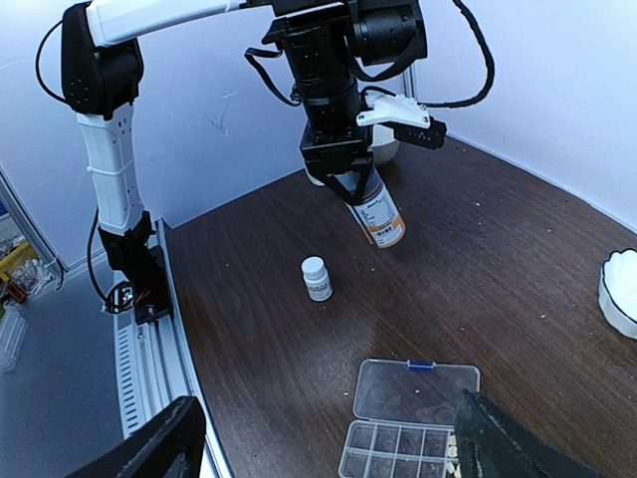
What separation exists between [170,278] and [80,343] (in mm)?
212

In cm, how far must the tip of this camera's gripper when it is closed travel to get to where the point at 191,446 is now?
4.4

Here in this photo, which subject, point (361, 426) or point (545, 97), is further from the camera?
point (545, 97)

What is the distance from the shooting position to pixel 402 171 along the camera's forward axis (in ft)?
2.252

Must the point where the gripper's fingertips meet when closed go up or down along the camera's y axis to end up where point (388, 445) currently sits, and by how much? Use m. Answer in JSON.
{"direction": "down", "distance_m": 0.154}

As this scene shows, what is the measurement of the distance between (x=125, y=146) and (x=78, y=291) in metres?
0.406

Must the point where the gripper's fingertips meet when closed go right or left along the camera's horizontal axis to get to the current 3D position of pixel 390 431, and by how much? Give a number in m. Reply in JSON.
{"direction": "right", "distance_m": 0.066}

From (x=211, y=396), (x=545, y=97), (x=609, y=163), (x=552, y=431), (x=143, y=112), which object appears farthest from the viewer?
(x=143, y=112)

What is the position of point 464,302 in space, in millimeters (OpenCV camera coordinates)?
(185, 86, 411)

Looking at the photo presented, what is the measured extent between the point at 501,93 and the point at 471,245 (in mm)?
372

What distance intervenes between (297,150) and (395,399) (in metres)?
0.632

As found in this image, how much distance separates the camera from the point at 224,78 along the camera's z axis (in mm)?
641

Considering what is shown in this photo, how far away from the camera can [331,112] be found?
298 mm

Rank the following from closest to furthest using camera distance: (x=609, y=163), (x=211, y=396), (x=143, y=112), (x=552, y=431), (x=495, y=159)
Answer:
(x=552, y=431) → (x=211, y=396) → (x=609, y=163) → (x=143, y=112) → (x=495, y=159)

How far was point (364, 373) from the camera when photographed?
35.3cm

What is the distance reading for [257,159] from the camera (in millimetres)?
769

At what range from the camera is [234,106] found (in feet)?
2.238

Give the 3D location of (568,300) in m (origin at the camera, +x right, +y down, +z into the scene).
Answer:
(0.332, 0.086, 0.368)

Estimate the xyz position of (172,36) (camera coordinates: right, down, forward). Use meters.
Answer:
(-0.298, -0.397, 0.543)

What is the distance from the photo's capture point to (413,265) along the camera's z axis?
0.481 m

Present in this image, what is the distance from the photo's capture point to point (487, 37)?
0.562 m

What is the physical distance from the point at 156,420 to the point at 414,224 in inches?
20.45

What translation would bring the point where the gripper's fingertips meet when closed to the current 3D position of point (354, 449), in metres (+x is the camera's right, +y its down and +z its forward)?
(0.030, 0.159, 0.200)

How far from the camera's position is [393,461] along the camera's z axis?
27.5 cm

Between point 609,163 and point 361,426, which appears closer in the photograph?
point 361,426

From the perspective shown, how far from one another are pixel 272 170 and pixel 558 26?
0.695 m

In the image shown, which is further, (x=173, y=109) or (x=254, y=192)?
(x=254, y=192)
